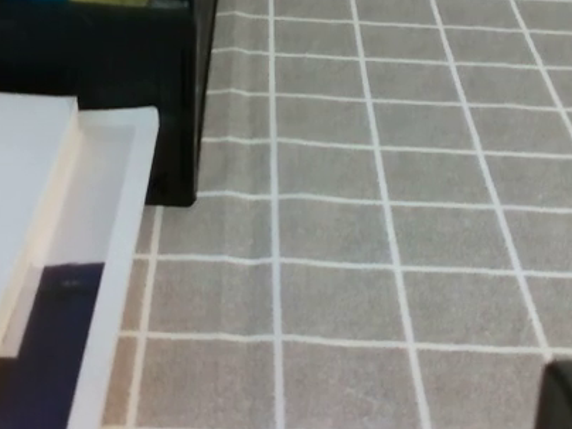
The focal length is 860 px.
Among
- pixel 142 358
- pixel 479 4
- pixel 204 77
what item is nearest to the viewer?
pixel 142 358

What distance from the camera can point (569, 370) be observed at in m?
0.112

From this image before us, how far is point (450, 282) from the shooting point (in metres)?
0.352

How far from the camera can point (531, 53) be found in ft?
1.625

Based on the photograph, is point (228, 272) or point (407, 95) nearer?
point (228, 272)

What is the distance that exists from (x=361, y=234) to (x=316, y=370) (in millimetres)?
77

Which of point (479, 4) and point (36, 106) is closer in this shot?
point (36, 106)

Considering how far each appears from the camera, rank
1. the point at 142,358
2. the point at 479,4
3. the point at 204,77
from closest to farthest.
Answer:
the point at 142,358, the point at 204,77, the point at 479,4

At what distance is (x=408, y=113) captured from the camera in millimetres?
439

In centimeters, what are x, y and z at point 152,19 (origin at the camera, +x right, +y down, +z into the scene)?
(-4.8, -7.0, 30.4)

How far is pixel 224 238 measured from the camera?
14.09 inches

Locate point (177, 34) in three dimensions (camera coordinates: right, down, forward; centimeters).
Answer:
(-3.9, -6.5, 30.9)

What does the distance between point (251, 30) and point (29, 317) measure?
0.892 feet

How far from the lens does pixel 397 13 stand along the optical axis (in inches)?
20.26

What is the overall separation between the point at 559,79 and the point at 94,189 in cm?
28.6

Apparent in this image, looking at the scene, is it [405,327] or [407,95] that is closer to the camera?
[405,327]

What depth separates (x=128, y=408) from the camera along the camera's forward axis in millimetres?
292

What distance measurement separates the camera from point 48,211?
0.283m

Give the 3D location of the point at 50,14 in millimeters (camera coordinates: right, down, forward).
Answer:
(-84, -71, 303)

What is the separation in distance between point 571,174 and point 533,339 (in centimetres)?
11.1

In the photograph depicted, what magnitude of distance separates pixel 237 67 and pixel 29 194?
0.200m

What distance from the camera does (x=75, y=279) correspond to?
0.888ft
